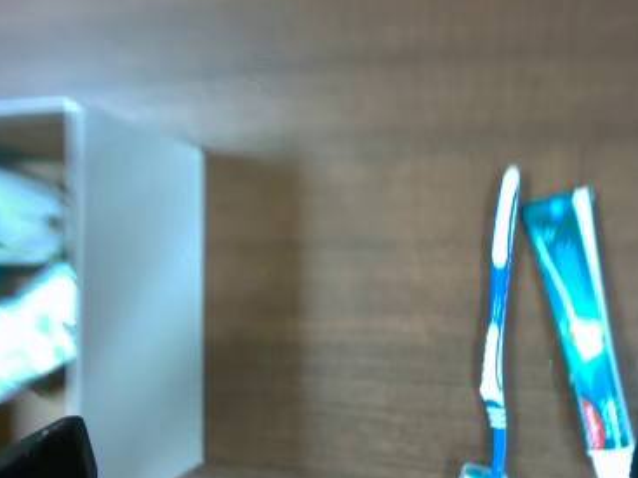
Q1. Give me the direct distance from the point at (477, 405) to the point at (550, 115). (in cm) Tell me briefly.
A1. About 15.4 cm apart.

Q2. Guess how far the point at (477, 405) is from the lens. (in cm) Tell me briefly.
A2. I'd estimate 28.3 cm.

Q3. the depth at the point at (226, 169) (cm)? Tell me briefly.
A3. The camera is 33.5 cm from the point at (226, 169).

Q4. Q: distance between the point at (226, 169) and the point at (392, 202) (cm)? Tell me briefly.
A4. Somewhere around 10.0 cm.

Q5. Is it more than 10 cm from the camera to the point at (550, 115)?
A5. yep

Q6. In three-dimensional space, how far apart are the point at (195, 162) and the point at (152, 242) (cm)? Tell me briefly.
A6. Approximately 6.3 cm.

Q7. what is distance of the point at (392, 202) to the camera
(in cm) Tell me briefly.
A7. I'd estimate 30.3 cm.

